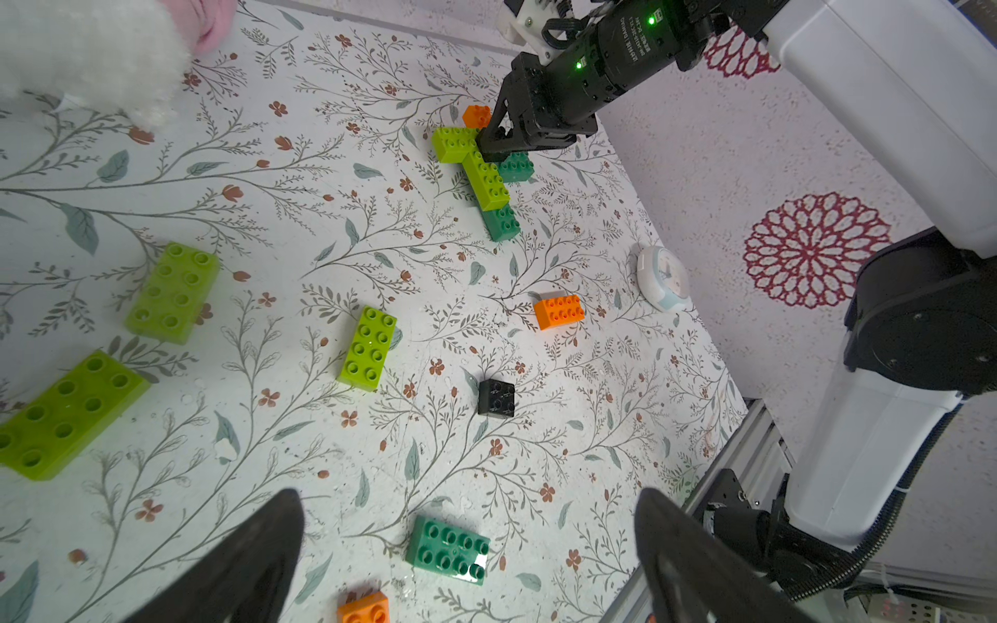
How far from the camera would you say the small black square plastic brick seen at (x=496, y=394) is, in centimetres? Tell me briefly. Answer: Depth: 34.9 cm.
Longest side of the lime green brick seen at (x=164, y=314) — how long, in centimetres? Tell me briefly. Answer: Roughly 6.6 cm at its longest.
